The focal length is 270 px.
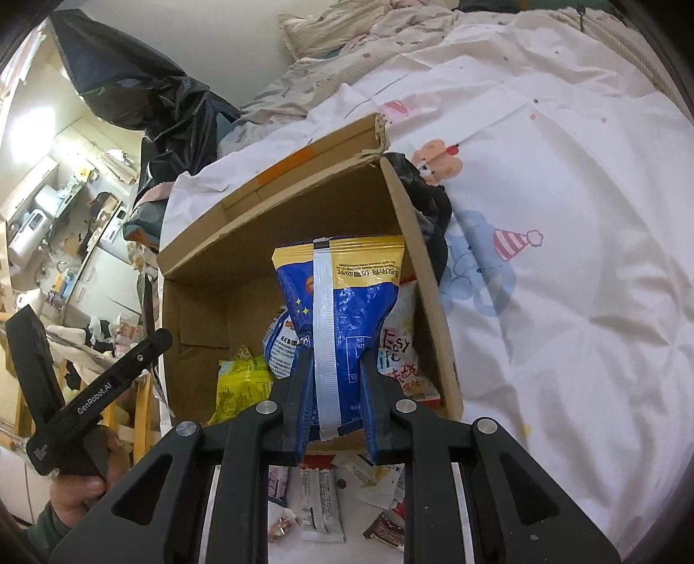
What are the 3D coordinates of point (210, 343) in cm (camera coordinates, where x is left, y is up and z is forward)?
(16.3, -7.2, 31.5)

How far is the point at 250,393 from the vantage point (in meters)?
0.240

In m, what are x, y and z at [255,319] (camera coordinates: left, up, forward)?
(0.101, -0.039, 0.324)

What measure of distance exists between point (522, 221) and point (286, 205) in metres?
0.222

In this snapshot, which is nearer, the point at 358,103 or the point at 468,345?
the point at 468,345

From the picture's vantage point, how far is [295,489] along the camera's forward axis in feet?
0.711

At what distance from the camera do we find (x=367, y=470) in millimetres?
187

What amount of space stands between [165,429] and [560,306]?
1.995 ft

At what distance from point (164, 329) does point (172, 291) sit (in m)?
0.110

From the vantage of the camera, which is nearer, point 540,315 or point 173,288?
point 540,315

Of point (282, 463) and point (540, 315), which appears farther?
point (540, 315)

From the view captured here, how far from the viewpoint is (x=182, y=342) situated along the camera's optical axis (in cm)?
27.7

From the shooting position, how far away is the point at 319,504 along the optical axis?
18.5 centimetres

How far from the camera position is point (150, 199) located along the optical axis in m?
0.514

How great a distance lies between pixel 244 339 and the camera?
329mm

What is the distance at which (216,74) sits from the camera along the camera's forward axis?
1052 mm

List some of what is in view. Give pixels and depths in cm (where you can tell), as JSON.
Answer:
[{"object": "dark cloth", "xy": [430, 208], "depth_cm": 26.2}, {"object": "white patterned cover", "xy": [564, 217]}]

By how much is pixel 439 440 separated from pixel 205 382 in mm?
304
